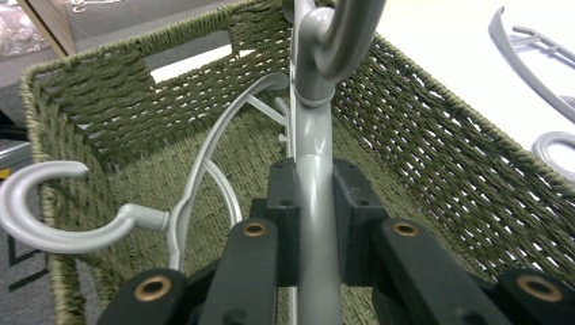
Operator: Let me know the depth of point column 570, row 215. (in millimeters) A rough figure will do.
Robot: About 166 mm
Operator: Where along the depth axis is point column 214, row 73, counting from the camera? (in millimeters) A rough figure will do.
Robot: About 301 mm
Operator: how far between point column 166, row 37 and point column 214, row 73
(in millimeters) A rough figure will do.
Robot: About 63 mm
Operator: Find the depth of point column 304, row 267. (in millimeters) A rough figure will do.
Robot: About 85 mm
Operator: How far does point column 304, row 267 sit from point column 176, row 30? (in millimeters) A rough figure will do.
Robot: About 238 mm
Operator: the depth at point column 49, row 221? (in millimeters) A rough figure will do.
Robot: About 153 mm
Operator: Can you tell how far point column 440, row 308 is from the camera? (in millimeters) A rough figure will do.
Robot: About 49 mm
Operator: Given 100 mm, is point column 176, row 30 nearer the camera than that?
Robot: Nope
